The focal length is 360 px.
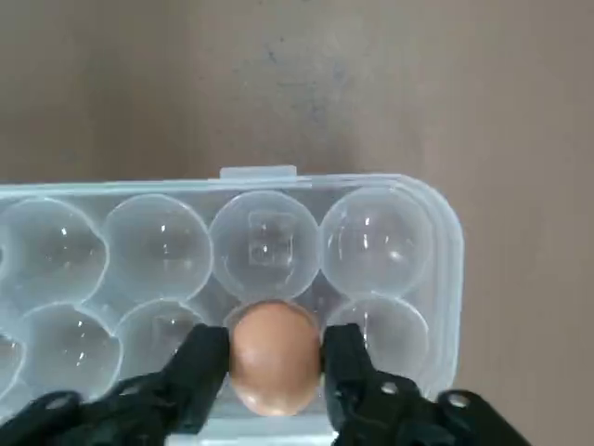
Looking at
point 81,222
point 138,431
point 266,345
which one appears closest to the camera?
point 138,431

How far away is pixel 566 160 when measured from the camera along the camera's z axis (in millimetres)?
173

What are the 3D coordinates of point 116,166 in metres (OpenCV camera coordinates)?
(-0.091, -0.030, 0.177)

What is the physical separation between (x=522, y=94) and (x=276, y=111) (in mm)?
117

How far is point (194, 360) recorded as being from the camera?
109 millimetres

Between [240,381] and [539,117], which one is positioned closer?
[240,381]

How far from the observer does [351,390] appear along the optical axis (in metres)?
0.099

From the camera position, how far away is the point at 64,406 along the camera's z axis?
8.4 centimetres

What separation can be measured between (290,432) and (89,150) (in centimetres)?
16.5

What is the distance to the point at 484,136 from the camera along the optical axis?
0.565ft

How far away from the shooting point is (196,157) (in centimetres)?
17.6

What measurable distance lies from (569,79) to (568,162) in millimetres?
38

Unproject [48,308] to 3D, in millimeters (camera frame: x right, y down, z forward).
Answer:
(-117, 38, 166)

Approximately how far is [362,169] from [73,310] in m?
0.153

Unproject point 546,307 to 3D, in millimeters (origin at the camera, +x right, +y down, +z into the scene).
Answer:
(129, 42, 186)

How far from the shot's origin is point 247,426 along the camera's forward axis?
16.4cm

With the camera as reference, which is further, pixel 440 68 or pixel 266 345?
pixel 440 68

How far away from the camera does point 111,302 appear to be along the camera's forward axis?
163mm

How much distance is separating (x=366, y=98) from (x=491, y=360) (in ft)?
0.499

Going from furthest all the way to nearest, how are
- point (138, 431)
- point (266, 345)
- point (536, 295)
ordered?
point (536, 295) → point (266, 345) → point (138, 431)

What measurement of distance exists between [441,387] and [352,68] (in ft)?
0.489

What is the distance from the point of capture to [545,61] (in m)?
0.166
